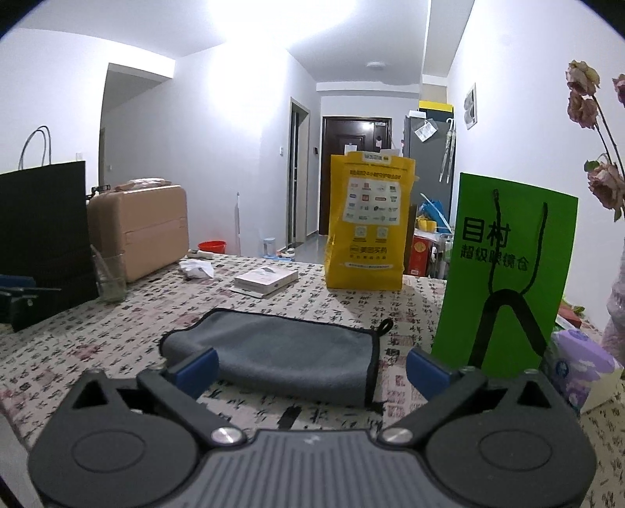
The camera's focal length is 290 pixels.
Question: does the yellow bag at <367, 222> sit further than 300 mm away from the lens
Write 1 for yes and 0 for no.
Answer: 1

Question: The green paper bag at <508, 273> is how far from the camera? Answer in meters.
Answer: 0.314 m

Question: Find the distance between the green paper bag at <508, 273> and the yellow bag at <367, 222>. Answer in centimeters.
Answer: 33.3 cm

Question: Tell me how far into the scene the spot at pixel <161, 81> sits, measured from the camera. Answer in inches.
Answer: 107.9 in

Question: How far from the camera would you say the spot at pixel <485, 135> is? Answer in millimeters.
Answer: 1583 mm

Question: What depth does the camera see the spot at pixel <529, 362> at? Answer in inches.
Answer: 12.5 in

